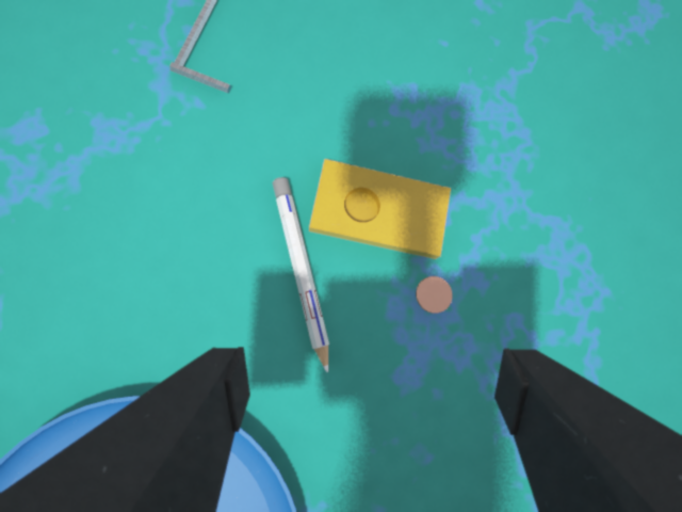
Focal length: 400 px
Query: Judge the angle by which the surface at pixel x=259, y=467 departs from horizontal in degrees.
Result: 24°
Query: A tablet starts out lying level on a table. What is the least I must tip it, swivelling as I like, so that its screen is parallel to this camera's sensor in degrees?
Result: 12°
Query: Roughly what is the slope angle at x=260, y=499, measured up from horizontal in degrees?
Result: 2°
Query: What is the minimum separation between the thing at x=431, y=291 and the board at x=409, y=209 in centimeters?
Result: 1 cm
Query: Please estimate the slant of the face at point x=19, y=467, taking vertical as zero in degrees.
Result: 64°
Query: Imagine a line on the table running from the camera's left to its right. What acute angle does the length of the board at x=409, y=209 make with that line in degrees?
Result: 11°
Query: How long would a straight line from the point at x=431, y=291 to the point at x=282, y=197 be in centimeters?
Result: 9 cm
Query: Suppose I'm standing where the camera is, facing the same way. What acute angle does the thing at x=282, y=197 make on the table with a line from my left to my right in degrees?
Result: 75°
